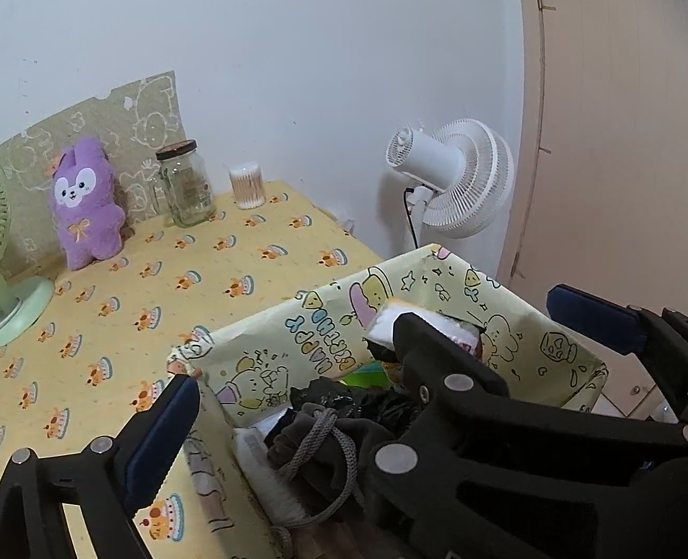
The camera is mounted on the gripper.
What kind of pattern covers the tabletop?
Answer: The tabletop has a repeating pattern of small orange cartoon figures on a yellow background.
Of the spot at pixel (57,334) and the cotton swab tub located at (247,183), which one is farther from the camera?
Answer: The cotton swab tub located at (247,183).
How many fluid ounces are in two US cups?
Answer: 16 fluid ounces
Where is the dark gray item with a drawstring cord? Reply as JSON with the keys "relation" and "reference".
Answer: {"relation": "in", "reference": "open box with cartoon print"}
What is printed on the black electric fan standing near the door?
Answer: The fan near the door is white, not black, and no print can be made out on it.
